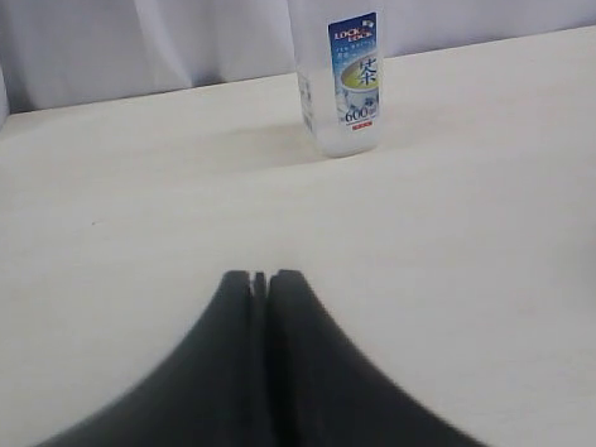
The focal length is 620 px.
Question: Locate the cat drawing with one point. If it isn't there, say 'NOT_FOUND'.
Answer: NOT_FOUND

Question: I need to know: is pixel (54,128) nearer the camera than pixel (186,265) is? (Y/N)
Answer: N.

